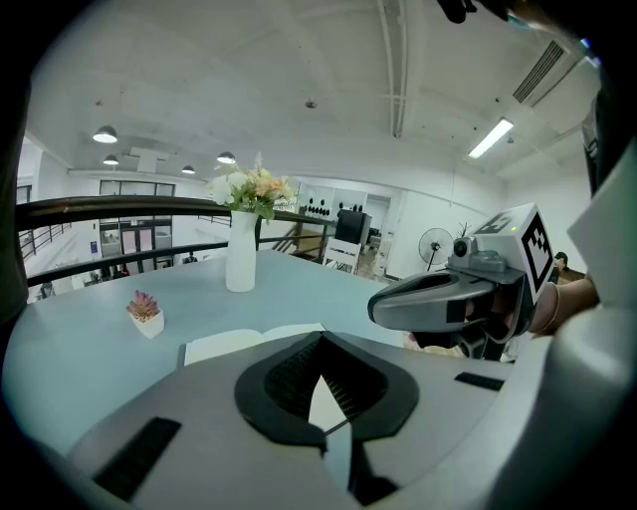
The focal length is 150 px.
Query: Tell me how far into the scene the spot at column 400, row 245 sits, measured from the camera. A rough figure will do. Reply in plain English.
Result: About 3.2 m.
Query: From where the camera sits, does the spot at column 247, row 287 lie nearer than the spot at column 457, row 281?
Result: No
Query: How far does the spot at column 311, row 138 lie from the point of view of this shot? A rough figure will do. Reply in plain English.
Result: About 3.4 m.
Query: Between the spot at column 319, row 197 and the spot at column 274, row 245, which is nearer the lens? Reply in plain English.
Result: That's the spot at column 274, row 245.
Query: Can you tell how far the spot at column 389, row 336 is from the camera? A rough figure will do. Reply in plain English.
Result: I'd say 0.4 m.
